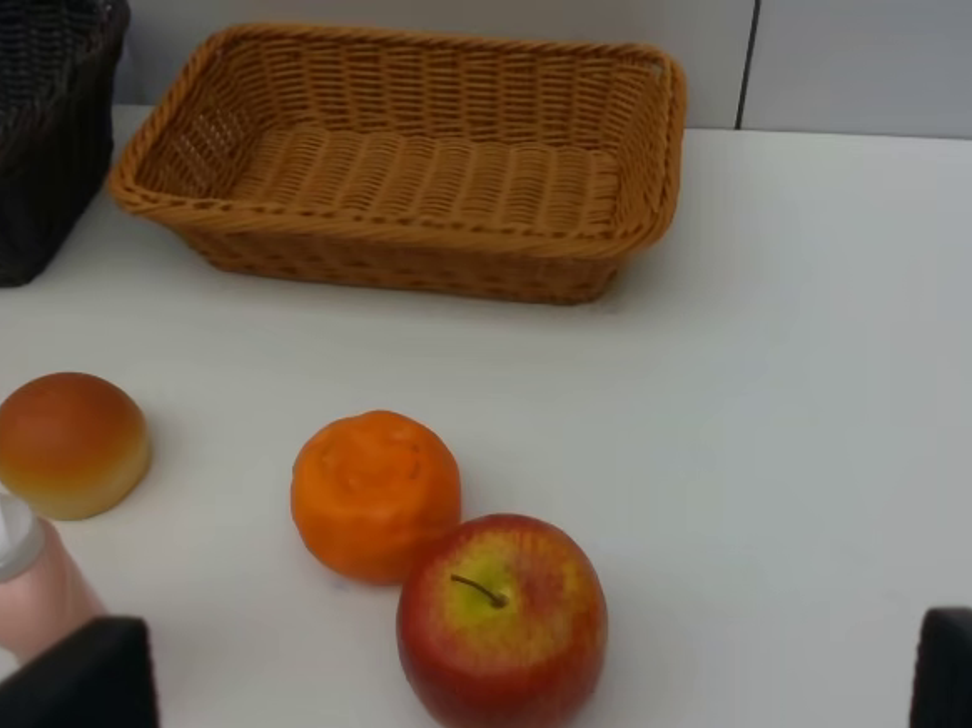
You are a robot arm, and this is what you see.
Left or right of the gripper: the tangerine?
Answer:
left
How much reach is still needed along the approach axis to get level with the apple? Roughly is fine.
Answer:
19 cm
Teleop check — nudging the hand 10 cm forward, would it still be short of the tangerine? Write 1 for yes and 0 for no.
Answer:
1
